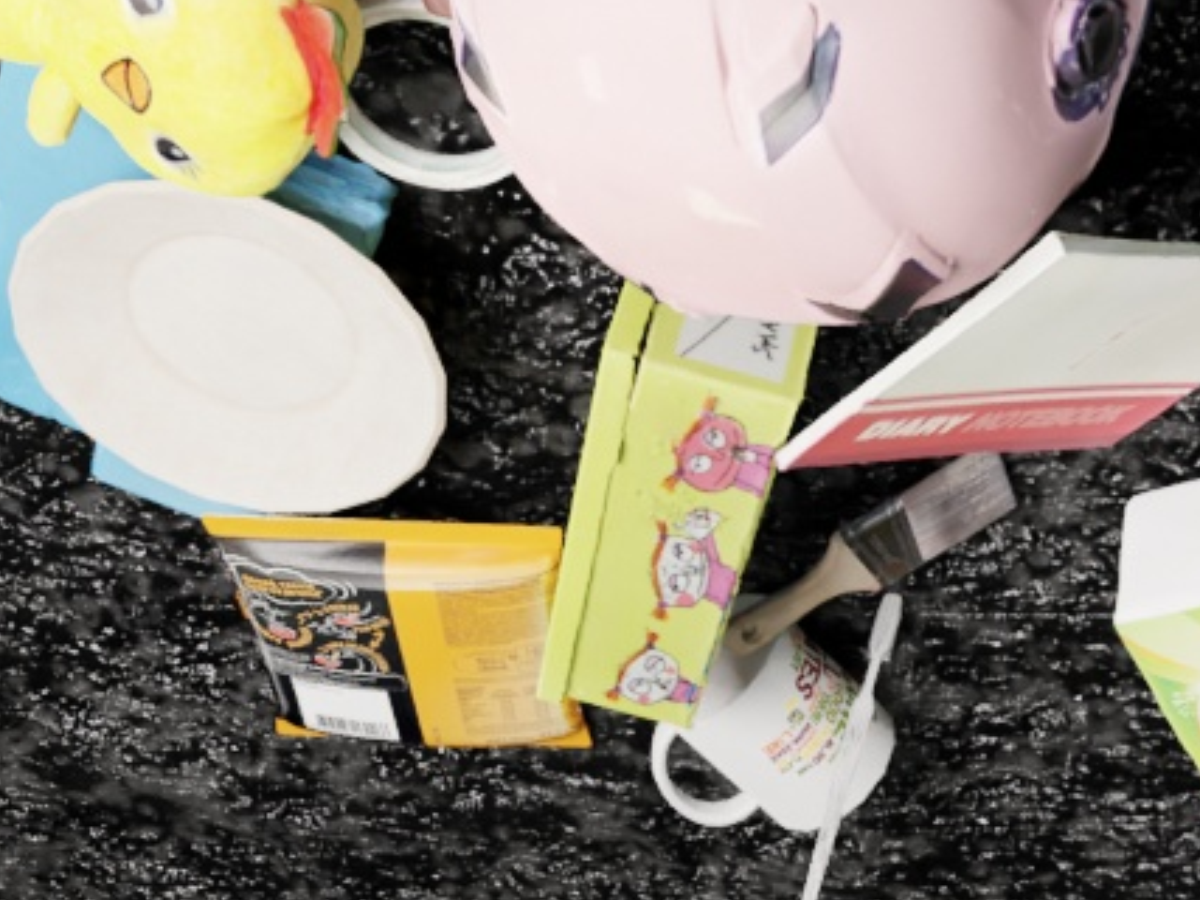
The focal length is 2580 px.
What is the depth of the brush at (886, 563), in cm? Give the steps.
Edge pixels: (724, 641), (1008, 474)
Real size parallel to the image plane: about 14.5 cm
Size in the image = sqrt((1008 - 724)^2 + (641 - 474)^2) = 329 px
Depth = focal length * real size / size in the image = 2580 * 14.5 / 329 = 113.7 cm
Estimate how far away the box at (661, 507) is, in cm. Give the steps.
Edge pixels: (712, 317), (618, 710)
Real size parallel to the image plane: about 16.8 cm
Size in the image = sqrt((712 - 618)^2 + (710 - 317)^2) = 404 px
Depth = focal length * real size / size in the image = 2580 * 16.8 / 404 = 107.3 cm
